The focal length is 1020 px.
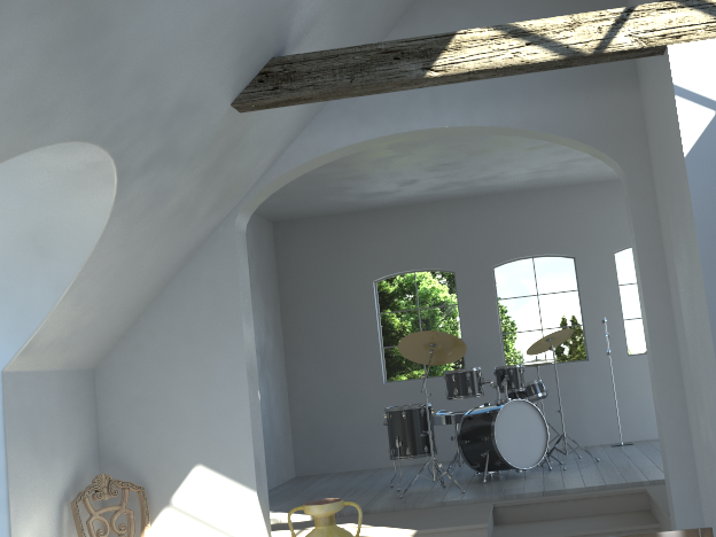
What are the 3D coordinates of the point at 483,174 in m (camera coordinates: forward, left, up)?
(10.35, -1.29, 0.96)

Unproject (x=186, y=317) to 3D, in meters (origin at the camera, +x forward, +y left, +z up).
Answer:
(6.80, 1.12, -0.32)

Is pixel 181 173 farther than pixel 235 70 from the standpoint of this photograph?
Yes

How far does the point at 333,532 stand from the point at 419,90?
2994mm

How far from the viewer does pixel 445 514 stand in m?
7.70

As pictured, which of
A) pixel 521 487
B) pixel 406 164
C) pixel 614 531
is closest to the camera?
pixel 614 531

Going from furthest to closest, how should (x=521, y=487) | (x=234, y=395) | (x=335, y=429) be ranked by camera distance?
(x=335, y=429) → (x=521, y=487) → (x=234, y=395)

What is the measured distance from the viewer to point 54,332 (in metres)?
5.90

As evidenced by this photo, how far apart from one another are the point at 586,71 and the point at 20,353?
3.83 metres

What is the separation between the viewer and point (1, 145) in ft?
13.5

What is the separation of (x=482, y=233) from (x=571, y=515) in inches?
176

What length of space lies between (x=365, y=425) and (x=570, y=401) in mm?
2341

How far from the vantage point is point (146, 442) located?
22.2ft

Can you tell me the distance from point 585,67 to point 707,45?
1.41 metres

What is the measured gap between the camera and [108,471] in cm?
680

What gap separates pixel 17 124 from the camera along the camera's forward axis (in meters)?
4.09

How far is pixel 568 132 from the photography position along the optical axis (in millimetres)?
6465

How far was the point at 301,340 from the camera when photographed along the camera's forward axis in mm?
11931

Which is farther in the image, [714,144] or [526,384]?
[526,384]

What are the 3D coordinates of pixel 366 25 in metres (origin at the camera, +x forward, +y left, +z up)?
(6.30, -0.05, 1.52)

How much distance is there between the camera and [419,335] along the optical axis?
9034mm

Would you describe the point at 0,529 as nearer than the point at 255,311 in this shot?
Yes

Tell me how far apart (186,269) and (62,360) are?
3.25ft
